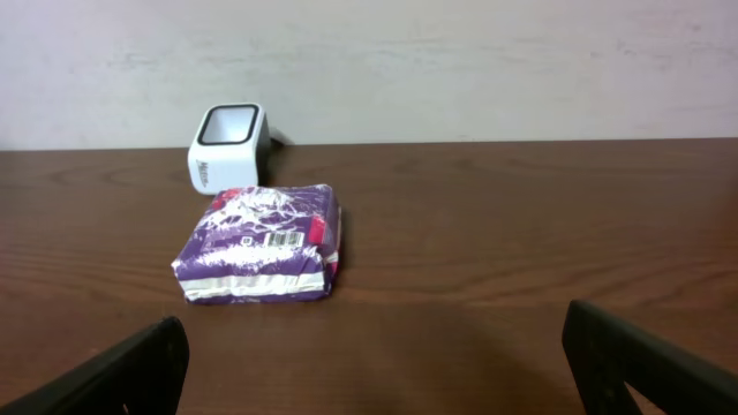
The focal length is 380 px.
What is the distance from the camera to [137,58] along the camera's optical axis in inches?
22.37

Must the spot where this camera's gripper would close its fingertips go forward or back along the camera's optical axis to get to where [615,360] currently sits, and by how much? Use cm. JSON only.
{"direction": "back", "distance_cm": 1.9}

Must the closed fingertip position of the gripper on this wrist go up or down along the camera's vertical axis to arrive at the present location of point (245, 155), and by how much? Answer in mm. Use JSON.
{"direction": "up", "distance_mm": 99}

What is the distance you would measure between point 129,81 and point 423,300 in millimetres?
572

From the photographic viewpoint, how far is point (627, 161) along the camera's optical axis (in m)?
0.523

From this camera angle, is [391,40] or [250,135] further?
[391,40]

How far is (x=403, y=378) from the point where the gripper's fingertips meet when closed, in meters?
0.190

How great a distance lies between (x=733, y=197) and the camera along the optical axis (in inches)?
17.10

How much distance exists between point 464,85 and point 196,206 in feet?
1.358

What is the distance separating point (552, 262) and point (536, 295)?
0.052 m

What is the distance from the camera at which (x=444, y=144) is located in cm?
59.7

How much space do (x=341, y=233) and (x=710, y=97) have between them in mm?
583

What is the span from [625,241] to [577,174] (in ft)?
0.477

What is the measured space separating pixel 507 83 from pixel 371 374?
0.465m

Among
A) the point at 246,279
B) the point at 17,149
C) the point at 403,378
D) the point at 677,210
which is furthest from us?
the point at 17,149

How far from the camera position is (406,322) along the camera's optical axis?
304mm

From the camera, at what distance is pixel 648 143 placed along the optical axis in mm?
571

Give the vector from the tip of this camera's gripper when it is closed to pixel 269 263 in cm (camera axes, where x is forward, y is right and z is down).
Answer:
(20.5, -7.7, 1.1)

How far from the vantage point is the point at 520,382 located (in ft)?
0.836

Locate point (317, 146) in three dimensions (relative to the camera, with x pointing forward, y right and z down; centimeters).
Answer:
(61.6, -7.9, -9.7)

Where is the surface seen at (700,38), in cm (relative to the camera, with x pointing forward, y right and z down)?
(50.6, 45.6, -22.8)

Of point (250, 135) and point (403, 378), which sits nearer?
point (403, 378)

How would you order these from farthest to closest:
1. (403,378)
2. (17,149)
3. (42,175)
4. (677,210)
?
1. (17,149)
2. (42,175)
3. (677,210)
4. (403,378)

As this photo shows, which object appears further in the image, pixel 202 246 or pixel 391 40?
pixel 391 40

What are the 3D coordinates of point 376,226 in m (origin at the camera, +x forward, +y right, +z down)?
(0.419, 0.012, 0.023)

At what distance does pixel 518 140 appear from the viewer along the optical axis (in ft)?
1.962

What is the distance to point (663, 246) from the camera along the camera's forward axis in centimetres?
36.6
